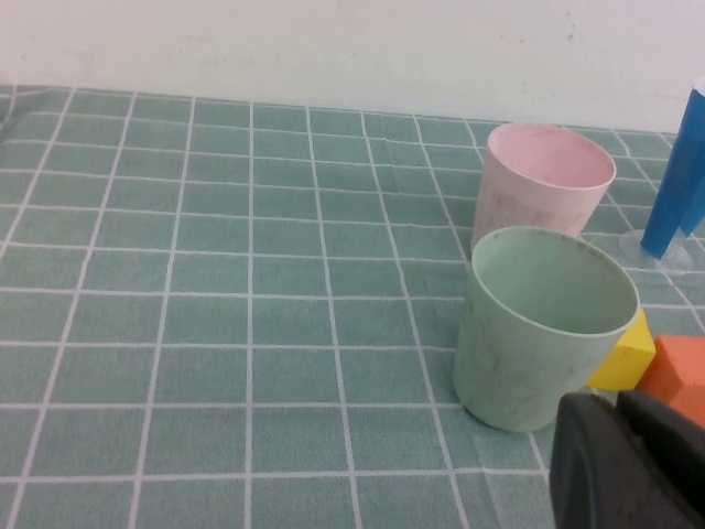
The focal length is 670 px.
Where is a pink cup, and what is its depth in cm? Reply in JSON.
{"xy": [540, 186], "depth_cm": 40.1}
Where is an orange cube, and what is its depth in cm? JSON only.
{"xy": [676, 373], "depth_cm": 35.8}
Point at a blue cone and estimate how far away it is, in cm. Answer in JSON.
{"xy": [679, 182], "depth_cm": 45.9}
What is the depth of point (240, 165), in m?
0.533
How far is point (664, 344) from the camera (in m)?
0.373
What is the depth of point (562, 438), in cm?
11.2
